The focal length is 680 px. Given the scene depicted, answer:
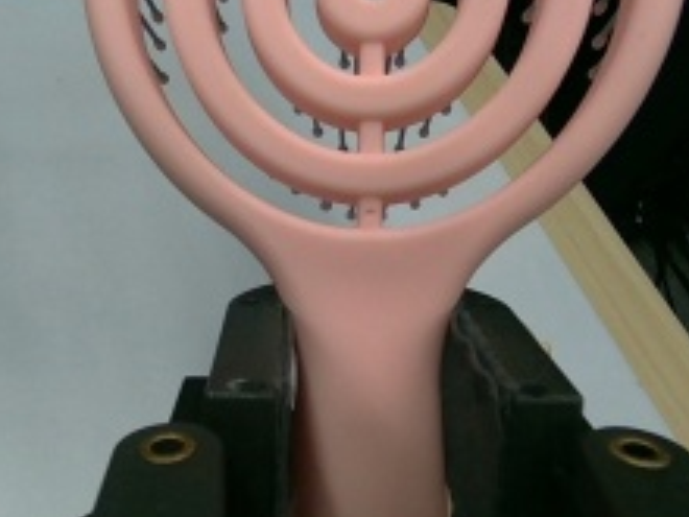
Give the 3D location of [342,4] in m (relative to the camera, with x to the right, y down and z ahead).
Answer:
(0.000, -0.032, 0.087)

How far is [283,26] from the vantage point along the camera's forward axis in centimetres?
8.6

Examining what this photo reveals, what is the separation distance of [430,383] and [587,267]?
1.468 feet

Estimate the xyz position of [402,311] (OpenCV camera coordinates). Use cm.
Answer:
(0.7, 0.7, 8.3)

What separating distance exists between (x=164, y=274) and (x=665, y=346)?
348 millimetres

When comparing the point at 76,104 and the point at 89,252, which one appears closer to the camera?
the point at 89,252

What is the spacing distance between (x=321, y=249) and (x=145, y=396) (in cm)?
24.5

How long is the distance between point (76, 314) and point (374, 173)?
0.881ft

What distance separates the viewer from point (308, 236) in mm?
82

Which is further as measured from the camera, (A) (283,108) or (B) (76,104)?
(A) (283,108)

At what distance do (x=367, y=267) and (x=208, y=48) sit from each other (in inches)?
1.28

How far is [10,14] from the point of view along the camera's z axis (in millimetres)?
418

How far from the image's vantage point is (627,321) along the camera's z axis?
1.589ft

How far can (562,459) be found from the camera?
0.230 feet

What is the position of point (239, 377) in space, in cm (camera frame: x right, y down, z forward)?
(-1.1, 1.3, 7.1)

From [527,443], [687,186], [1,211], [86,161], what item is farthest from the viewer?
[687,186]

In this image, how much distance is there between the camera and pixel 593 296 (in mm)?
487

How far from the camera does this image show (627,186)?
4.789ft

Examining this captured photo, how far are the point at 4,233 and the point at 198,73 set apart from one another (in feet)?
0.938

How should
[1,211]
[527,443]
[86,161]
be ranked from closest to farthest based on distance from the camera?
[527,443]
[1,211]
[86,161]

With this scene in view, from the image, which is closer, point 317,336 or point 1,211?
point 317,336

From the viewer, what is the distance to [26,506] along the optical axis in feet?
0.842

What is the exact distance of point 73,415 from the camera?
285 millimetres
